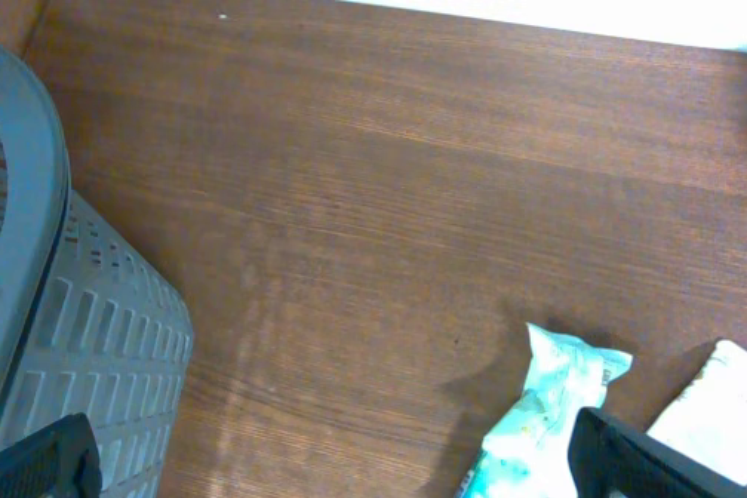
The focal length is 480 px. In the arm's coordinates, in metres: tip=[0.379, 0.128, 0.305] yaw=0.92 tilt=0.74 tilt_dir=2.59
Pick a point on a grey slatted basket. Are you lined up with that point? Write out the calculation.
Grey slatted basket: at (27, 323)
Going straight down, the gripper lands at: (367, 414)
Error right in the picture ~ -0.102 m
Error up in the picture ~ 0.030 m
Picture right, in the arm's axes = (cos(yaw), sin(yaw)) = (cos(0.92), sin(0.92)) = (0.606, 0.796)
Picture up, in the arm's axes = (-sin(yaw), cos(yaw)) = (-0.796, 0.606)
Move = error right * picture right + error up * picture up = -0.102 * (0.606, 0.796) + 0.030 * (-0.796, 0.606) = (-0.086, -0.063) m
New position = tip + move = (0.379, 0.128) + (-0.086, -0.063) = (0.293, 0.065) m
Length of the move = sqrt((-0.086)**2 + (-0.063)**2) = 0.107 m
Lined up (within 0.02 m)? 0.107 >= 0.02, so no
